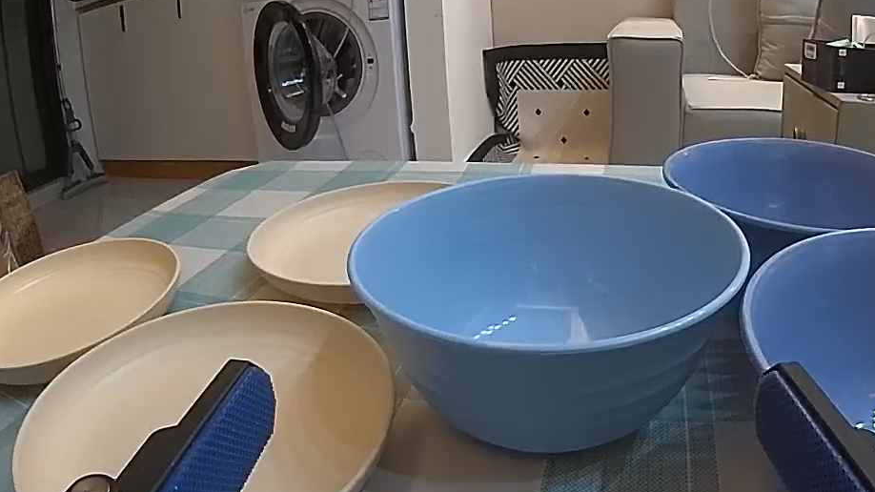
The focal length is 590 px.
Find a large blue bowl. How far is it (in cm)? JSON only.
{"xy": [547, 308], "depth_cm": 30.6}
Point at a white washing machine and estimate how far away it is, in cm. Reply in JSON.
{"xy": [325, 50], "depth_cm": 166.7}
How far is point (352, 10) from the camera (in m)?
1.715
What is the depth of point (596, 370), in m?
0.172
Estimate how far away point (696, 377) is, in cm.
27.9
